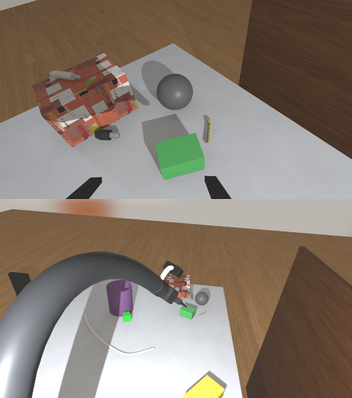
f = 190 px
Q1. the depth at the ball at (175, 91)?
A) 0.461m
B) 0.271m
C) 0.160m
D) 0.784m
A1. B

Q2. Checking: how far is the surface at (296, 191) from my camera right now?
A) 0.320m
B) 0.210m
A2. B

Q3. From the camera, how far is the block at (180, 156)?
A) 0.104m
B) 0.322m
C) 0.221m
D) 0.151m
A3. C

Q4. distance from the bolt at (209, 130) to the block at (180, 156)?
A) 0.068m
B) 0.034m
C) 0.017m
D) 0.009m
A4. A

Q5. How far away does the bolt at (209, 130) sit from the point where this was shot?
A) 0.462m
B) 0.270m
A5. B

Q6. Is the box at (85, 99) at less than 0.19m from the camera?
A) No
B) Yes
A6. A

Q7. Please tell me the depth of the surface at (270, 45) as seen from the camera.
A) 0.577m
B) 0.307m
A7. A

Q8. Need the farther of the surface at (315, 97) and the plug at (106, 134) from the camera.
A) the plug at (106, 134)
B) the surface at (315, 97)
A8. B

